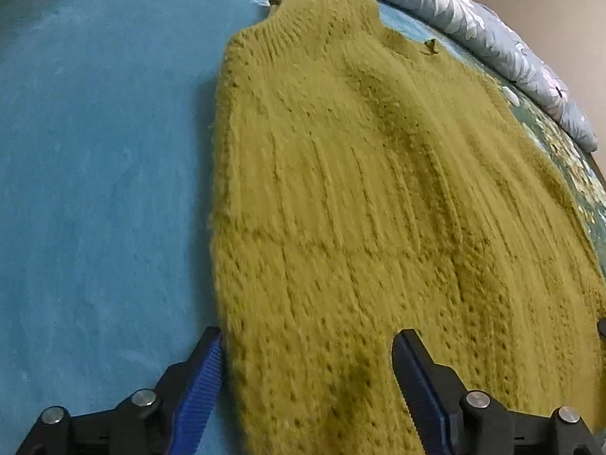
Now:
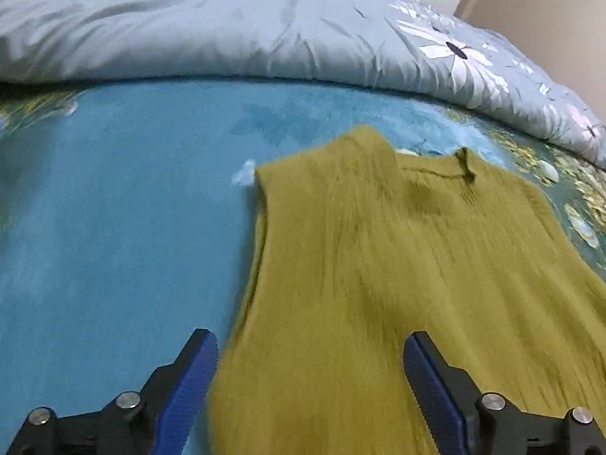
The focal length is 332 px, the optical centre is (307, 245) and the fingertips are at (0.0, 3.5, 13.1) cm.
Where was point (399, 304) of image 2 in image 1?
[375, 74]
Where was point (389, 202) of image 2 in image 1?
[369, 34]
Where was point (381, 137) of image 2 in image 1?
[369, 2]
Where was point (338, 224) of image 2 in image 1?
[329, 25]
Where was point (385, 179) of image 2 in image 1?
[368, 20]
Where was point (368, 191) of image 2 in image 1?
[354, 19]
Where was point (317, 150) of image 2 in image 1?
out of view
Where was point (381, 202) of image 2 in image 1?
[363, 31]
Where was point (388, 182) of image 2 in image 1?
[370, 23]
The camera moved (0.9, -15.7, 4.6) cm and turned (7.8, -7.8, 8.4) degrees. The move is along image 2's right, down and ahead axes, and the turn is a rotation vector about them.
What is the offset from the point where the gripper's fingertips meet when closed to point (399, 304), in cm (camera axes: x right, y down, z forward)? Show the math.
In image 1: (375, 74)
Lens distortion: too large to triangulate
Depth by eye ≈ 21.3 cm
Right of the camera ≈ 6.2 cm
Down from the camera ≈ 3.9 cm
From the fingertips = (right, down, depth) − fingertips = (6.2, 3.9, 21.3) − (0.0, 3.5, 13.1) = (6.2, 0.4, 8.2) cm
Is that point where the fingertips would close? no
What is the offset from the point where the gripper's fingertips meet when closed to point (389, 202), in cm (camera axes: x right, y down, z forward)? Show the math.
In image 1: (369, 34)
Lens distortion: too large to triangulate
Depth by eye ≈ 26.6 cm
Right of the camera ≈ 6.8 cm
Down from the camera ≈ -3.5 cm
From the fingertips = (right, down, depth) − fingertips = (6.8, -3.5, 26.6) − (0.0, 3.5, 13.1) = (6.8, -7.0, 13.5) cm
Is that point where the fingertips would close? no
